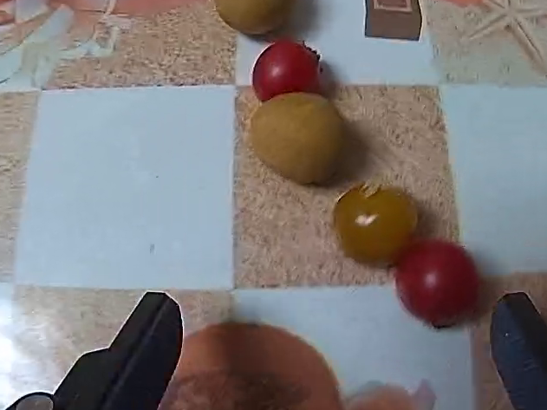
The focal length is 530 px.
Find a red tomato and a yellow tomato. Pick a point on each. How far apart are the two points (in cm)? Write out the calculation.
Red tomato: at (435, 282), depth ≈ 13.0 cm
Yellow tomato: at (374, 223), depth ≈ 13.4 cm
Gap across the image ≈ 2.1 cm
Depth gap = 13.4 - 13.0 = 0.4 cm
Distance = sqrt(gap across the image^2 + depth gap^2) = sqrt(2.1^2 + 0.4^2) = 2.1 cm
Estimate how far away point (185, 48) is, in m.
0.167
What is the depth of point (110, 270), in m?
0.137
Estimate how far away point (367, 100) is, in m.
0.167
